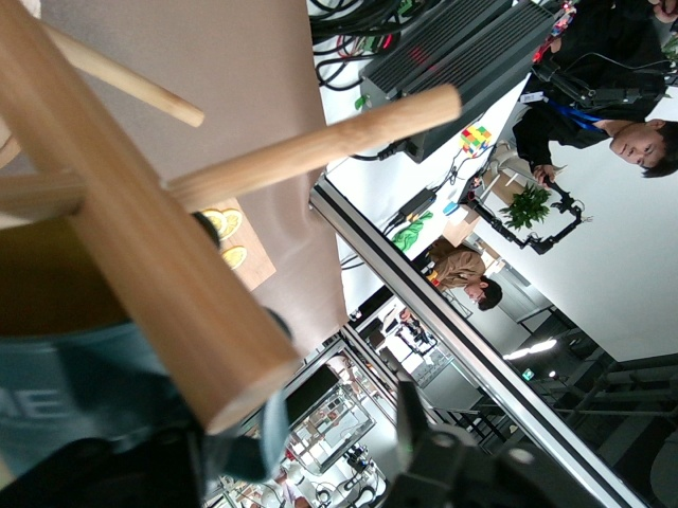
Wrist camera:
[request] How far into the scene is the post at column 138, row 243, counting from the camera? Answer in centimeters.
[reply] The depth of the post at column 138, row 243 is 8.8 cm.
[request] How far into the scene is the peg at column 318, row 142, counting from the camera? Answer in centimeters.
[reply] The depth of the peg at column 318, row 142 is 10.6 cm.
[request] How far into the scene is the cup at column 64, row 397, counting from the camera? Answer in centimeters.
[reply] The depth of the cup at column 64, row 397 is 10.5 cm.
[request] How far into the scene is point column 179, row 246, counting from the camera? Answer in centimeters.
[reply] The depth of point column 179, row 246 is 9.0 cm.
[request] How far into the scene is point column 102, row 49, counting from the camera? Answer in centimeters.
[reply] The depth of point column 102, row 49 is 30.0 cm.
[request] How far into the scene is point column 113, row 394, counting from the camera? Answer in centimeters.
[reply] The depth of point column 113, row 394 is 10.9 cm.
